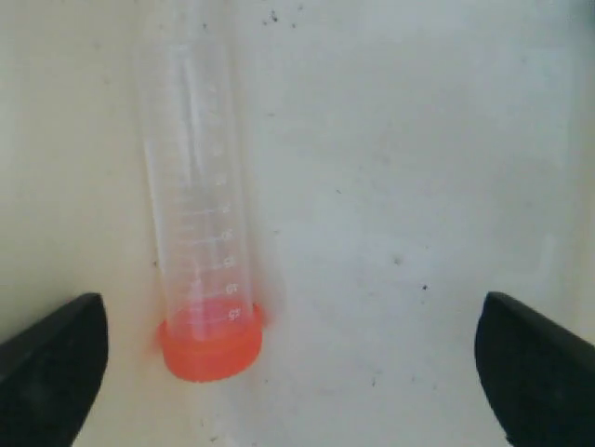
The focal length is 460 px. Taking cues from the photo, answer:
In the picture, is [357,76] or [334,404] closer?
[357,76]

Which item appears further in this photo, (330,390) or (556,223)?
(330,390)

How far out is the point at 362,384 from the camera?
0.519 ft

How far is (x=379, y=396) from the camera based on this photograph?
15.9 cm

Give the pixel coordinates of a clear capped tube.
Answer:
(197,214)

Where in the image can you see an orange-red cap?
(210, 345)

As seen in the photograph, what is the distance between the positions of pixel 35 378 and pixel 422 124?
110mm

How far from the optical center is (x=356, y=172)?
137mm

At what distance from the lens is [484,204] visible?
132 mm

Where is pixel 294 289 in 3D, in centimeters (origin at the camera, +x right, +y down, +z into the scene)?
(-0.1, 2.7, 14.6)

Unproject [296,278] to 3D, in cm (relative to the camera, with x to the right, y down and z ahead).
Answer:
(0.0, 2.3, 14.5)

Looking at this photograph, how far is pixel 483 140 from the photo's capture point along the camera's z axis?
12.7 cm

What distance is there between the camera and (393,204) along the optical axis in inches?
5.44

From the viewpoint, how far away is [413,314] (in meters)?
0.147

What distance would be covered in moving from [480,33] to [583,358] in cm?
8.0

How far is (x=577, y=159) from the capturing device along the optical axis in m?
0.122

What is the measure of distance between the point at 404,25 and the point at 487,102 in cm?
3.0

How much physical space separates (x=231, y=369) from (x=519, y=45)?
117mm

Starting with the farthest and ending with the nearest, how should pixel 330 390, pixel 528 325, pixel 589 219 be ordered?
pixel 330 390, pixel 589 219, pixel 528 325
